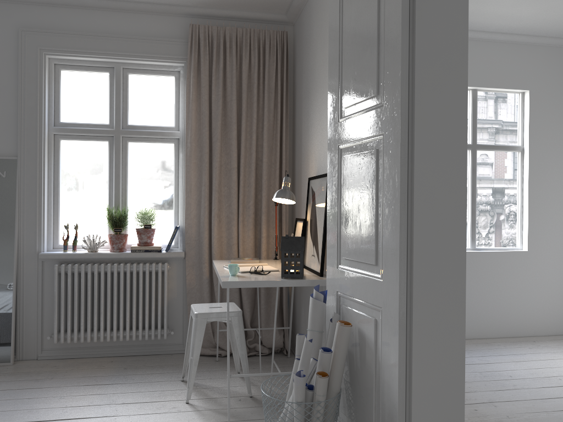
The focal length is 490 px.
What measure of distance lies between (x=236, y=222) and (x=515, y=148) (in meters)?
2.75

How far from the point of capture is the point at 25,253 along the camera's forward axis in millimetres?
3727

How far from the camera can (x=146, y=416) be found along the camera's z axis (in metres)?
2.75

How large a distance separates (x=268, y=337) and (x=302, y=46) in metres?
2.30

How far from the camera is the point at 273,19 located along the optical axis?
4051 mm

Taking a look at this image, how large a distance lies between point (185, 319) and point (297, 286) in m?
1.57

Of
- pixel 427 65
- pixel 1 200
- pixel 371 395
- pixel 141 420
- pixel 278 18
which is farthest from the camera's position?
pixel 278 18

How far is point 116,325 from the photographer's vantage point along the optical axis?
148 inches

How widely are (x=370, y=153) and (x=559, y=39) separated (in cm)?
353

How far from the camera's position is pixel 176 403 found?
2926 mm

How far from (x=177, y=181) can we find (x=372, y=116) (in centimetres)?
234

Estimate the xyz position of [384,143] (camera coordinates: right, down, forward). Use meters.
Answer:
(0.42, -0.27, 1.99)

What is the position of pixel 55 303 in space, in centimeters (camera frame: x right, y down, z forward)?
(-170, 71, 366)

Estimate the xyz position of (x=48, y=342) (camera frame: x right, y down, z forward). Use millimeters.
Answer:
(-1806, 1030, 3782)

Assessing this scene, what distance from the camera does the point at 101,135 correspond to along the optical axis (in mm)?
3937

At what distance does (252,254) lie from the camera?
3925mm

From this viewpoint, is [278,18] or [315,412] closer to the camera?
[315,412]

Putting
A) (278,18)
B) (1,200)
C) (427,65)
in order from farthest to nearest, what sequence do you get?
(278,18), (1,200), (427,65)

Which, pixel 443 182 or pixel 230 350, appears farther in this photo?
pixel 230 350

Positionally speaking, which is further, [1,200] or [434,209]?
[1,200]

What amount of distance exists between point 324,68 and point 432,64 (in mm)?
1359

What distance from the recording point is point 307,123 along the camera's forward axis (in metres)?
3.63

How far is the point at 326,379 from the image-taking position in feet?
6.85
